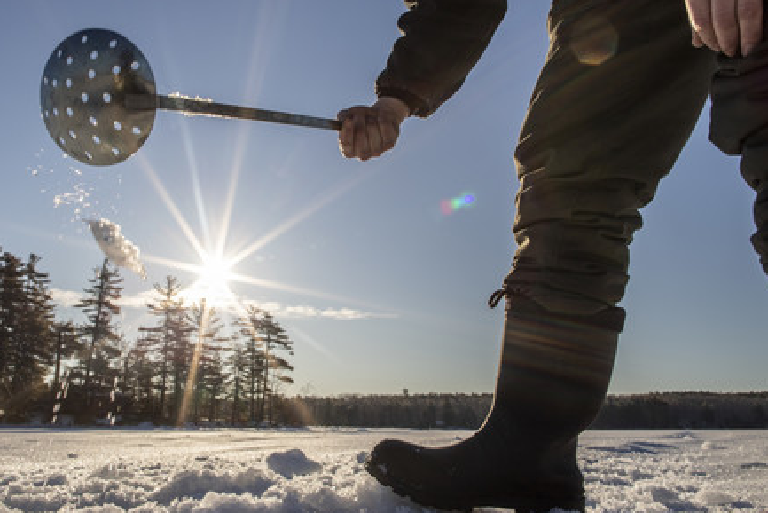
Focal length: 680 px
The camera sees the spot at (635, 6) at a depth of 34 in.
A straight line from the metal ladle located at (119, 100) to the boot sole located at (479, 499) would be 32 in long.
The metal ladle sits 44 in from the camera.
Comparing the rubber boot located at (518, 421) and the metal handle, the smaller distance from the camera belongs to the rubber boot.
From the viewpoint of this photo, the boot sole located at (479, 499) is 31 in away.
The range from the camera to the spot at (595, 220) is 33 in.
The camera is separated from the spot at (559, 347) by 33 in.
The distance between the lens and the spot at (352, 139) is 41 in.
